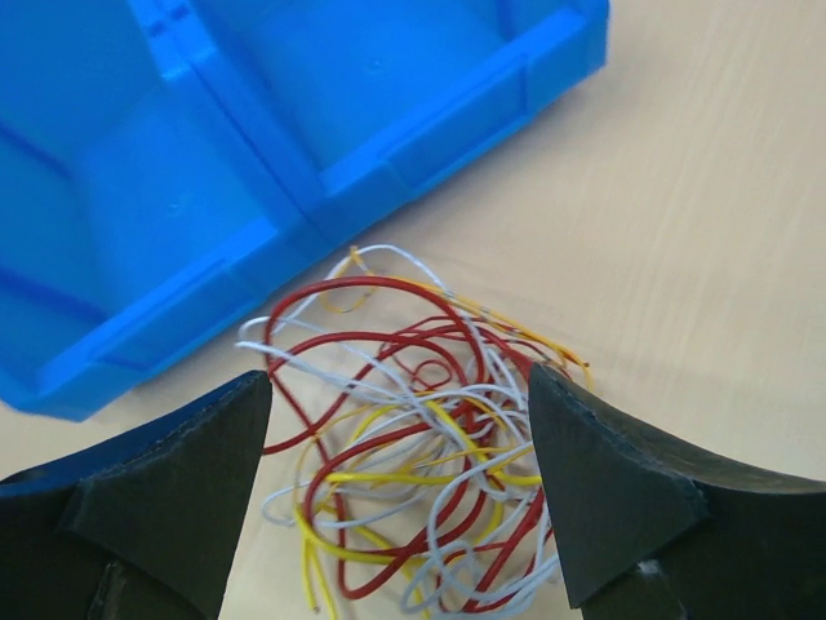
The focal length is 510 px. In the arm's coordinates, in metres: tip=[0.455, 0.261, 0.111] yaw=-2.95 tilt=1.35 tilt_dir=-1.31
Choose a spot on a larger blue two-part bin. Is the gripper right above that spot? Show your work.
Larger blue two-part bin: pixel (196, 147)
Where the gripper would land: (444, 427)
Error right in the picture ≈ -0.162 m
Error up in the picture ≈ 0.196 m
Picture right, in the arm's axes = (cos(yaw), sin(yaw)) = (cos(-2.95), sin(-2.95)) = (-0.982, -0.190)
Picture up, in the arm's axes = (-sin(yaw), cos(yaw)) = (0.190, -0.982)
Move = error right × picture right + error up × picture up = -0.162 × (-0.982, -0.190) + 0.196 × (0.190, -0.982) = (0.196, -0.162) m
New position = tip + move = (0.455, 0.261) + (0.196, -0.162) = (0.651, 0.099) m
Length of the move = √(0.196² + (-0.162)²) = 0.254 m
Lined up (within 0.02 m)? 0.254 ≥ 0.02, so no
